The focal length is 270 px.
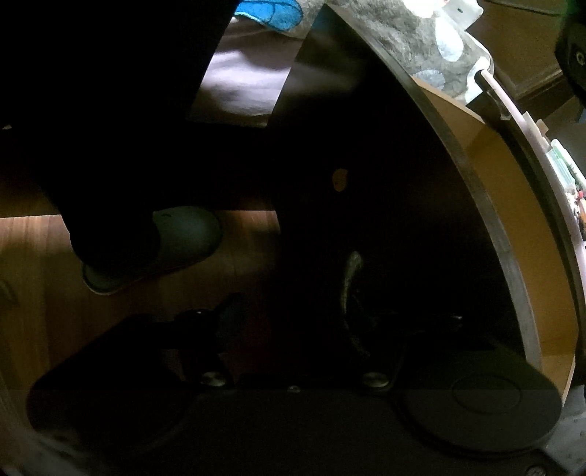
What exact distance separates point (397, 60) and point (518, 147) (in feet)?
0.668

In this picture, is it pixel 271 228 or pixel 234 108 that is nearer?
pixel 234 108

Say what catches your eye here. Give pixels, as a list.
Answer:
- dark drawer handle (350, 286)

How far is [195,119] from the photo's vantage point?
299 millimetres

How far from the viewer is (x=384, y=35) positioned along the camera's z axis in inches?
10.61

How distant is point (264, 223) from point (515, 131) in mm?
468

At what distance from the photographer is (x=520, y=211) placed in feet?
0.861

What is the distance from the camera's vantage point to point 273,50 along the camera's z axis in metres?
0.244

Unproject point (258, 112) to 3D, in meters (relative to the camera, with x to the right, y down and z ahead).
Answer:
(-0.049, -0.162, 0.318)

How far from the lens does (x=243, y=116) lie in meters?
0.316

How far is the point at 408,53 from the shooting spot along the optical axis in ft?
0.976

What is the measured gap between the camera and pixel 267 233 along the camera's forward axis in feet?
1.760

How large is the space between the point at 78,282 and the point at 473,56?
2.548 feet

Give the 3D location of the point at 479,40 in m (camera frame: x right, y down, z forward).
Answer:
(0.412, -0.452, 0.380)

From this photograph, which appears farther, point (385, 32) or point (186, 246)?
point (186, 246)

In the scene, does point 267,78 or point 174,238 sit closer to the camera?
point 267,78

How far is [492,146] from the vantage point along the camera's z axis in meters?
0.287

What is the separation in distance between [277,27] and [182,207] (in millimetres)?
330
